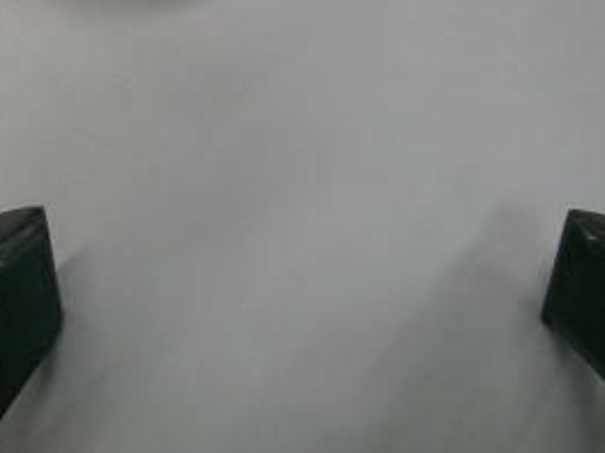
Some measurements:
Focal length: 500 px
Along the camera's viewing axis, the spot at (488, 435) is 89 millimeters out.
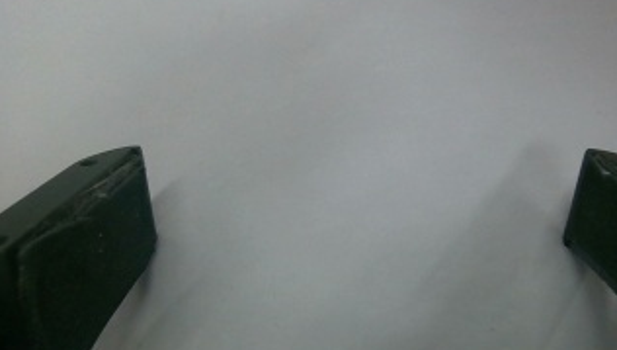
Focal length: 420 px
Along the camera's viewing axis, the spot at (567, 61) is 115 millimeters out.
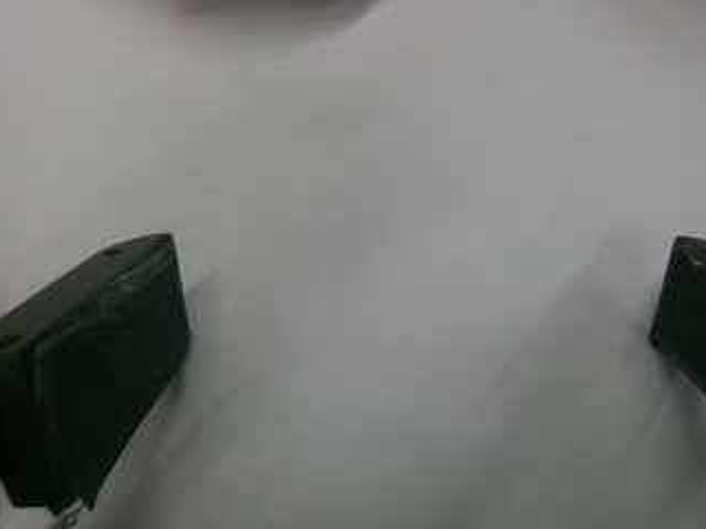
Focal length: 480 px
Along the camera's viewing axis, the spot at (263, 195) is 107 millimeters out.
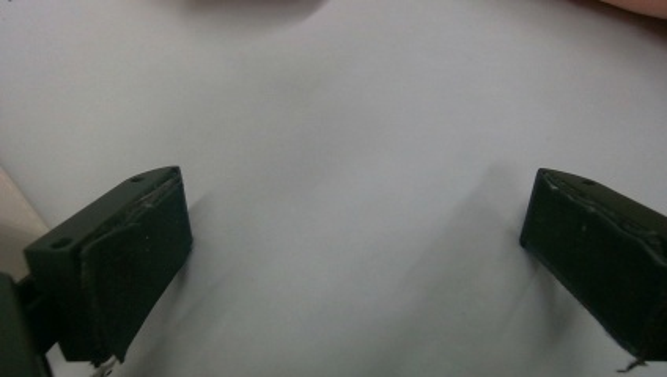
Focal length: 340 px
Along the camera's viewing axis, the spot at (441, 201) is 100 millimeters out.
